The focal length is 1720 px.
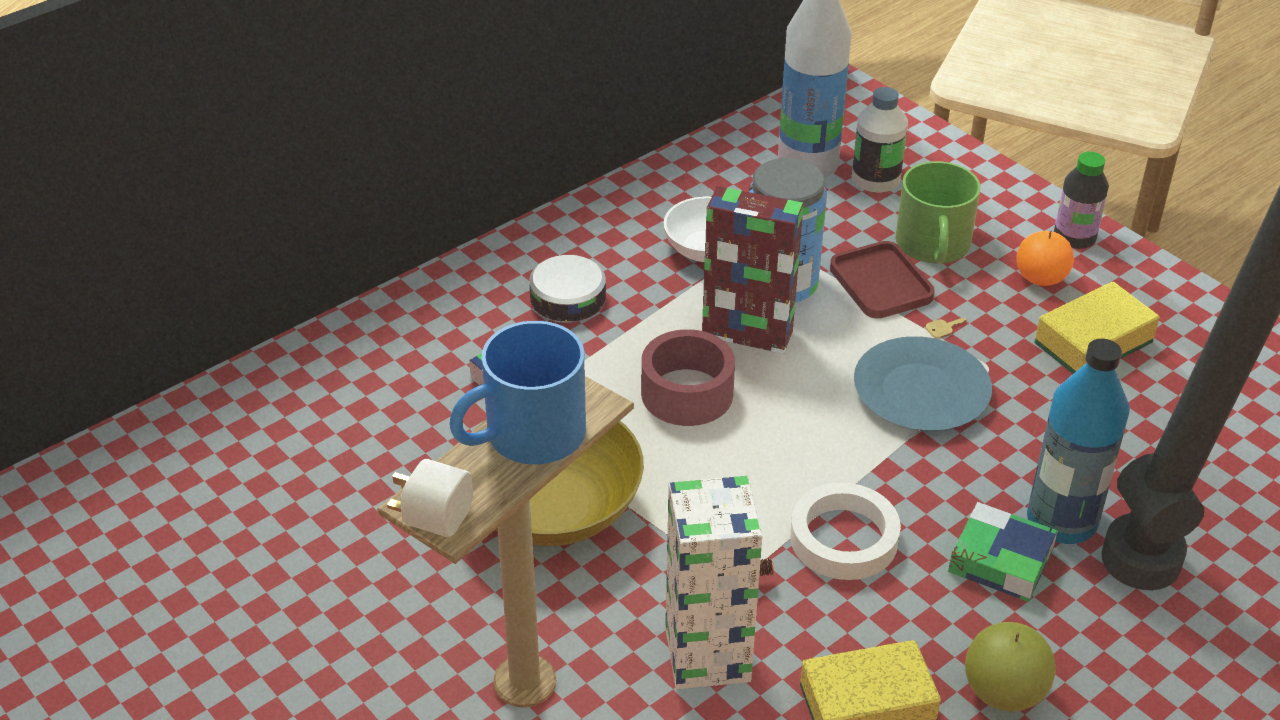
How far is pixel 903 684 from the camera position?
150.3 cm

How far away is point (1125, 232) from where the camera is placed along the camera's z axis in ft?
6.676

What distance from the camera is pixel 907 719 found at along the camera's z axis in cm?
149.9

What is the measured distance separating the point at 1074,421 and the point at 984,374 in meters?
0.262

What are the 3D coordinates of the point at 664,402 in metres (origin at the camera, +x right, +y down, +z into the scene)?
(0.025, 0.044, 1.777)

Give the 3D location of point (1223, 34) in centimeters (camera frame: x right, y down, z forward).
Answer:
(137.0, -76.4, 404.0)

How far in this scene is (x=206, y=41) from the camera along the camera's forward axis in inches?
66.93

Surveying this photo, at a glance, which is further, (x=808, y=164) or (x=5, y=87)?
(x=808, y=164)

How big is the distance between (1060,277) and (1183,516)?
0.435 metres

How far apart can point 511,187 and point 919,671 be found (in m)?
0.865

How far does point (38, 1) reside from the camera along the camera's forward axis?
2.200 m

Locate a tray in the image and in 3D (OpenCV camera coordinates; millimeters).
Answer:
(882, 279), at (277, -92, 1963)

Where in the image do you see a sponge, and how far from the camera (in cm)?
[1093,322], 185.6 cm

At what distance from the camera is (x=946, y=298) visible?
1.944 m

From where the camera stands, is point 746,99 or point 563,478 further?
point 746,99

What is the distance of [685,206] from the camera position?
201.8 cm

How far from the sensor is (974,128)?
3504 mm

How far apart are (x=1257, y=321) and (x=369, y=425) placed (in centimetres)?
87.8

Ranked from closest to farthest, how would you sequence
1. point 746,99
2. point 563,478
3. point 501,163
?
1. point 563,478
2. point 501,163
3. point 746,99
